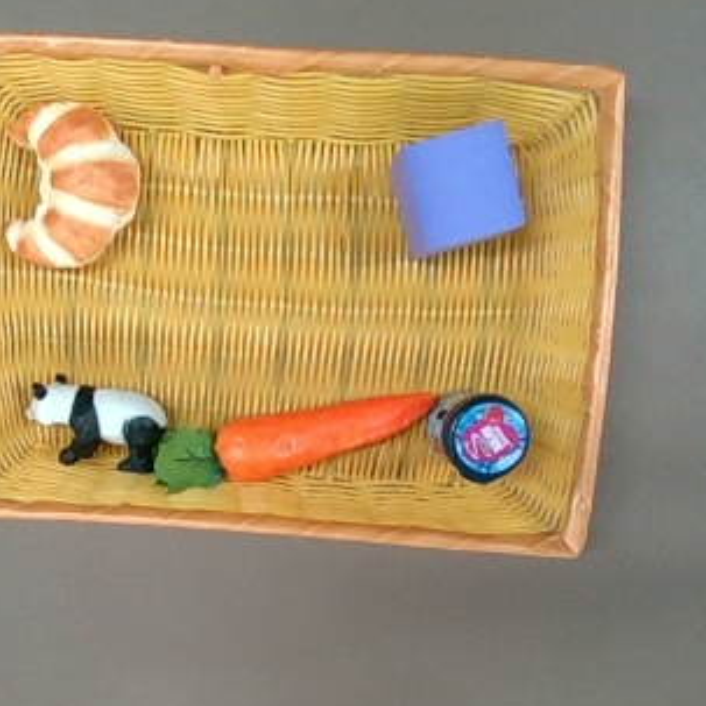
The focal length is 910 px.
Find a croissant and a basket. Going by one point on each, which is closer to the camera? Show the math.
Croissant: pixel (89, 171), depth ≈ 53.7 cm
Basket: pixel (259, 290), depth ≈ 59.2 cm
Depths: 53.7 < 59.2
Closer to the camera: croissant
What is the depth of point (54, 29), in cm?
57.3
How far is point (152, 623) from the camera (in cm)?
63.1
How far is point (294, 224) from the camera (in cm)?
58.5
